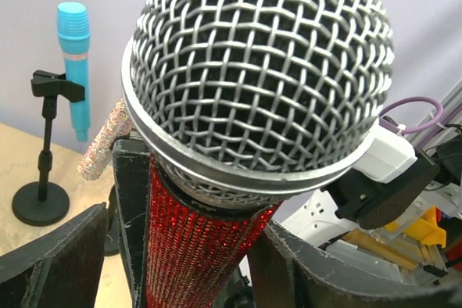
What direction, left or right, puts the gripper in line with the red microphone at pixel x=256, y=62?
Answer:
Right.
